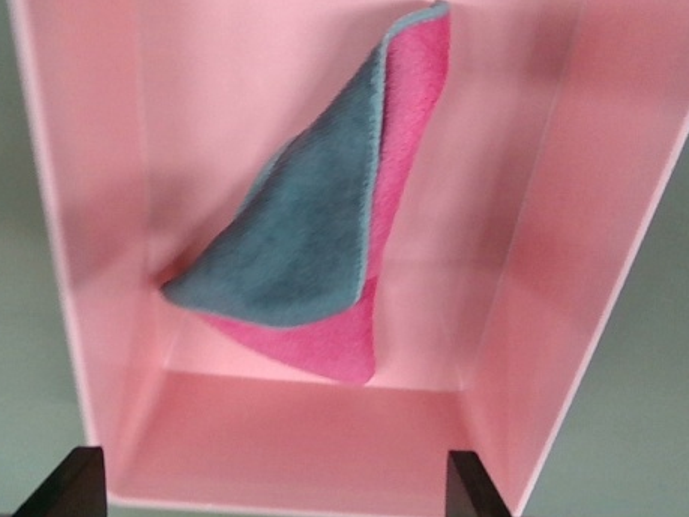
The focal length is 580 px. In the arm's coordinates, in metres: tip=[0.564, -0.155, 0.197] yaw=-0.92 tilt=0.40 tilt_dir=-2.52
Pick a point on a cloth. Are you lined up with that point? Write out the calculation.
Cloth: at (317, 242)
Where the gripper would land: (299, 207)
Error right in the image ≈ 0.009 m
Error up in the image ≈ -0.019 m
Image right, in the arm's axes = (cos(yaw), sin(yaw)) = (cos(-0.92), sin(-0.92)) = (0.606, -0.796)
Image up, in the arm's axes = (-sin(yaw), cos(yaw)) = (0.796, 0.606)
Move = error right × image right + error up × image up = 0.009 × (0.606, -0.796) + (-0.019) × (0.796, 0.606) = (-0.010, -0.019) m
New position = tip + move = (0.564, -0.155) + (-0.010, -0.019) = (0.554, -0.174) m
Distance to move = √((-0.010)² + (-0.019)²) = 0.021 m
Lined up (within 0.02 m)? 0.021 ≥ 0.02, so no
